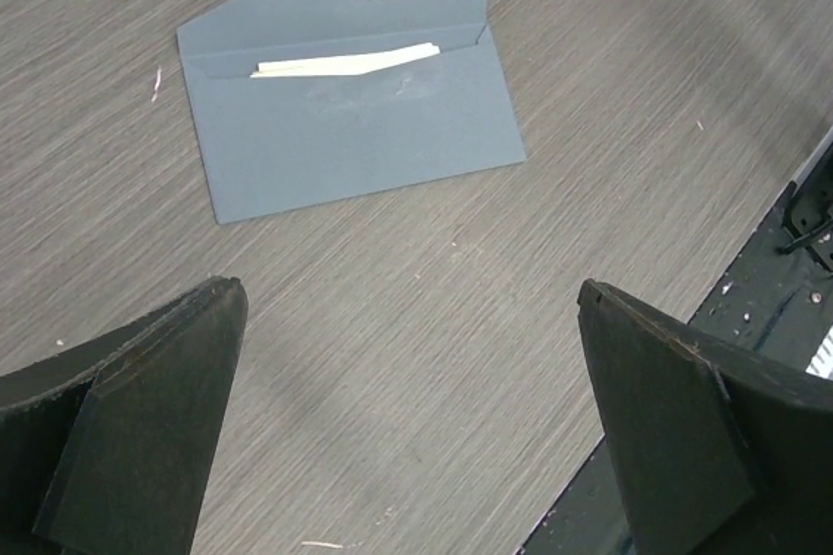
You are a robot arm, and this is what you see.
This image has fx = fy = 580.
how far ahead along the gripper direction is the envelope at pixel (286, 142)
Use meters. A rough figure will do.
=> 0.20 meters
